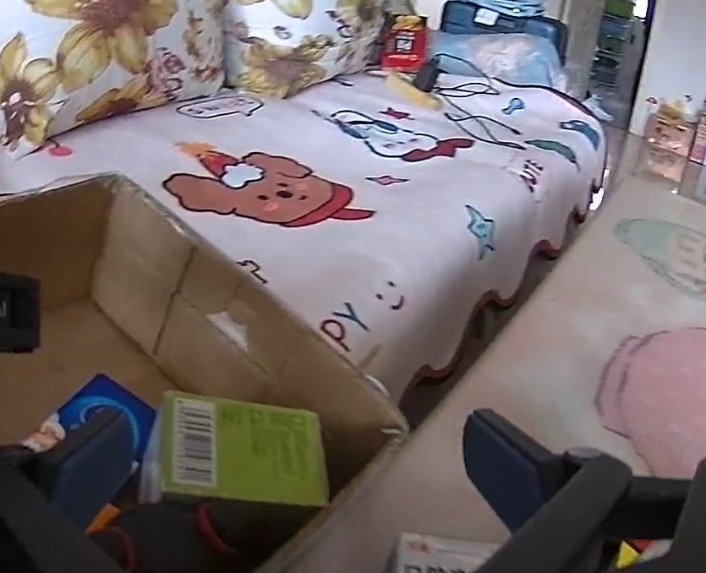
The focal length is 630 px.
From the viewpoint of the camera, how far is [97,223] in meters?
0.314

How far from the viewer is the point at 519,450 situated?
10.5cm

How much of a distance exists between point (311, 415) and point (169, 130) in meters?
0.734

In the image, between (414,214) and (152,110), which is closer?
(414,214)

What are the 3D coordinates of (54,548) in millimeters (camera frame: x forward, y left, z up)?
(62, 33, -30)

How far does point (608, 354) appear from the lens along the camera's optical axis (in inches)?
16.11

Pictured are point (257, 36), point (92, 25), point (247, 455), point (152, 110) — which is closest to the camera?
point (247, 455)

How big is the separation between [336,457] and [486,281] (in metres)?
0.604

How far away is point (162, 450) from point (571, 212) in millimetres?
1124

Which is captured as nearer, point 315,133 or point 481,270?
point 481,270

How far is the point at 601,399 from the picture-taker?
1.182ft

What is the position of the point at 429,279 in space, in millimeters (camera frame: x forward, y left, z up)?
(670, -82, 7)

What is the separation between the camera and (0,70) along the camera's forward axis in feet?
2.274

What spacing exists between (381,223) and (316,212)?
87mm

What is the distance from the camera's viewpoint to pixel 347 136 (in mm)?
1066

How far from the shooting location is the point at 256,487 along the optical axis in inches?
8.64

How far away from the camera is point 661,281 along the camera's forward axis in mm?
539

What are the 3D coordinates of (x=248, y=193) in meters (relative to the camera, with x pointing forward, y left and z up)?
(0.789, 0.132, 0.117)

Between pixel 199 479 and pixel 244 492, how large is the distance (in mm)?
17

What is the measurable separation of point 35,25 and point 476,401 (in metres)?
0.704

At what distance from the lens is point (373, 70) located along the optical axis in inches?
60.25

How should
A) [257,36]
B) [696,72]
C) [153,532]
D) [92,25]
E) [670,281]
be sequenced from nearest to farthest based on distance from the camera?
[153,532] < [670,281] < [92,25] < [257,36] < [696,72]

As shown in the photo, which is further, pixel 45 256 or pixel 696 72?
pixel 696 72
